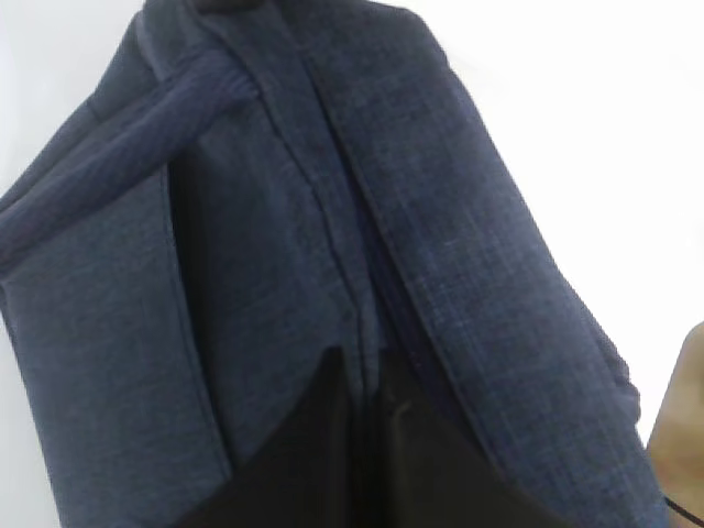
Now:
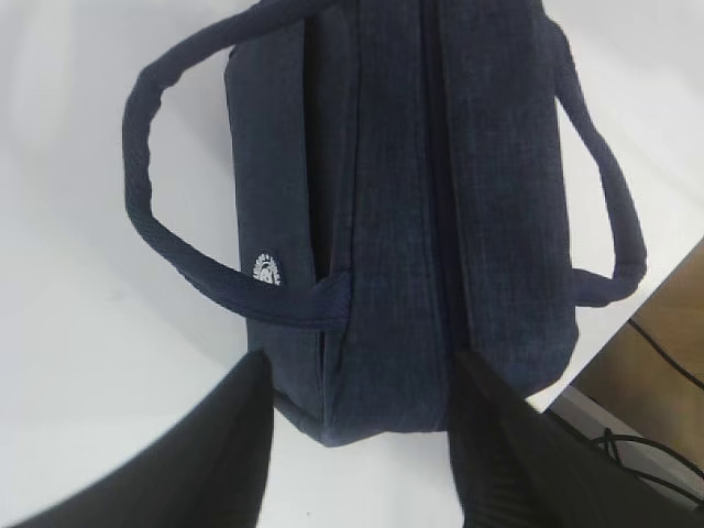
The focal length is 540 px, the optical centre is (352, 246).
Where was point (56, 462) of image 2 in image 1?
out of view
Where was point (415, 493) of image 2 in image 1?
out of view
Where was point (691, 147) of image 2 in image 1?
[628, 258]
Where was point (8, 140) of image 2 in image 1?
out of view
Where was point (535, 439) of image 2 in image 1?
on the gripper
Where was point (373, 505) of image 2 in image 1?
out of view
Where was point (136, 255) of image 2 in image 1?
out of view
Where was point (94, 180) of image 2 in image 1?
out of view
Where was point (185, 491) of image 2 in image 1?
on the gripper
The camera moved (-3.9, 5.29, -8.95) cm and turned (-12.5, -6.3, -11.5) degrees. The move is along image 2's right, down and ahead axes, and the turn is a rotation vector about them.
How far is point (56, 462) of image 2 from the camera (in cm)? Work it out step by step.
In image 1: out of view, so can't triangulate
Depth: about 33.9 cm
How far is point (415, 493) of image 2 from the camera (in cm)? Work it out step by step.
In image 1: out of view, so can't triangulate
Depth: about 38.8 cm
